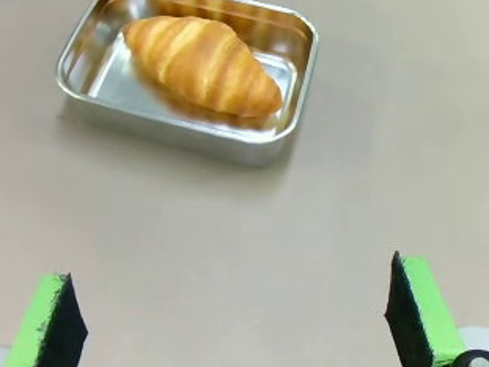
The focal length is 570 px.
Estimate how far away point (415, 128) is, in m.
0.459
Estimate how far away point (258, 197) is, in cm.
42.3
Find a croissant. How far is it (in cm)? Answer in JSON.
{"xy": [195, 55], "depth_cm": 43.6}
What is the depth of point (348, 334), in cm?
36.7
